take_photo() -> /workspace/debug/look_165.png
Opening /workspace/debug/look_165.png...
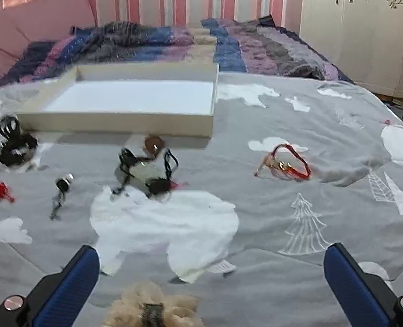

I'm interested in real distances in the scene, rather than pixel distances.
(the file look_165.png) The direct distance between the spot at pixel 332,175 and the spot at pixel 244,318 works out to 21.1 centimetres.
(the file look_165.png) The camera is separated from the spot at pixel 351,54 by 225.2 centimetres.
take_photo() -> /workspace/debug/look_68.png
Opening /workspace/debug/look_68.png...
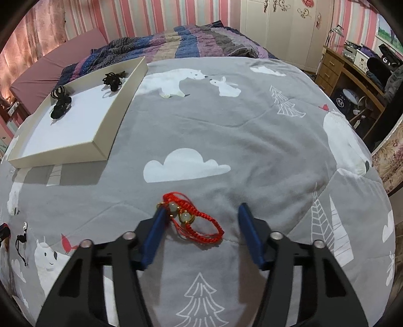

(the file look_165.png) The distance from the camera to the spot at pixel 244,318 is 17.9 centimetres.
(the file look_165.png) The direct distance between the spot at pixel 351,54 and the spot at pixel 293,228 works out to 268.9 centimetres.
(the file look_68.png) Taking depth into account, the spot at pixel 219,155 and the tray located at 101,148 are 12.5 centimetres apart.
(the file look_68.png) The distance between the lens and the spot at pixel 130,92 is 20.5 centimetres.
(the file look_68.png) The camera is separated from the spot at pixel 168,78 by 23.7 centimetres.
